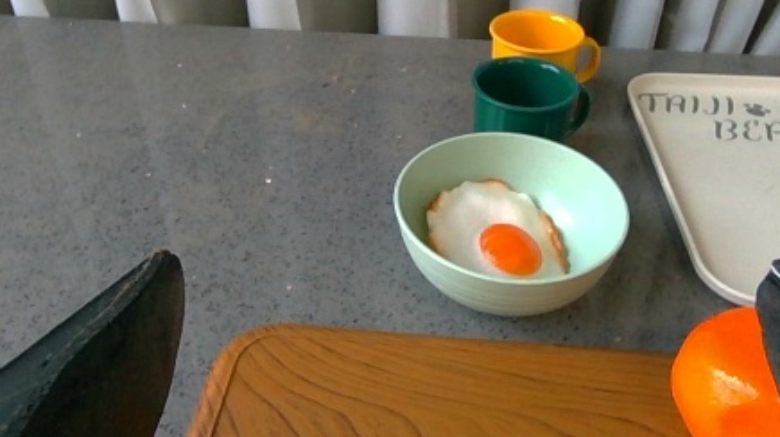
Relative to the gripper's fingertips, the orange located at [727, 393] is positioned 0.123 metres to the right, 0.166 metres down and 0.117 metres forward.
